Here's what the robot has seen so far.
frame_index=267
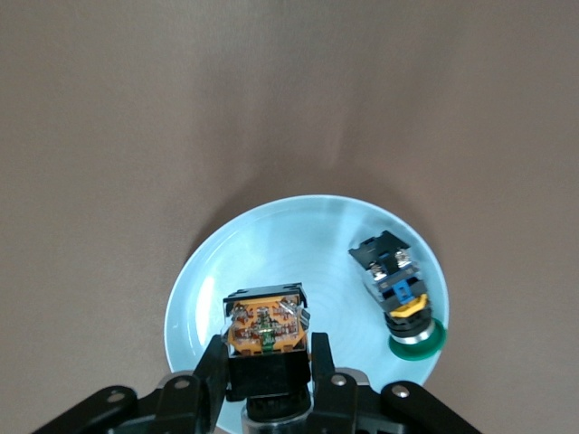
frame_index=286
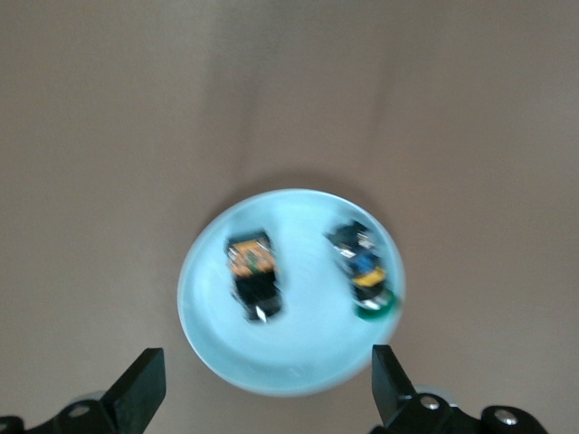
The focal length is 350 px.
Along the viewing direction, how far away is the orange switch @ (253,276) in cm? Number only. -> 26.5
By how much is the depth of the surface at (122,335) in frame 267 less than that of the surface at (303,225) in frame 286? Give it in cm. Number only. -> 5.6
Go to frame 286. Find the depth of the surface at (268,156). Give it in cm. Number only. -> 27.6
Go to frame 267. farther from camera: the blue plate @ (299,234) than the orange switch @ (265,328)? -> yes
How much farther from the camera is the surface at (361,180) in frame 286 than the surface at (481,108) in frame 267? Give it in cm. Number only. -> 7.3
